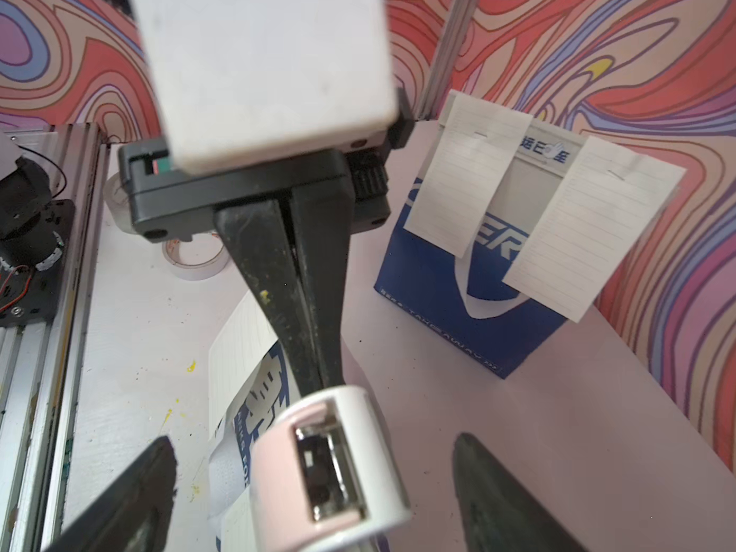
lateral offset of the small pink-and-white plastic stapler at (328, 473) from the gripper fingers?
Answer: right 0.2 centimetres
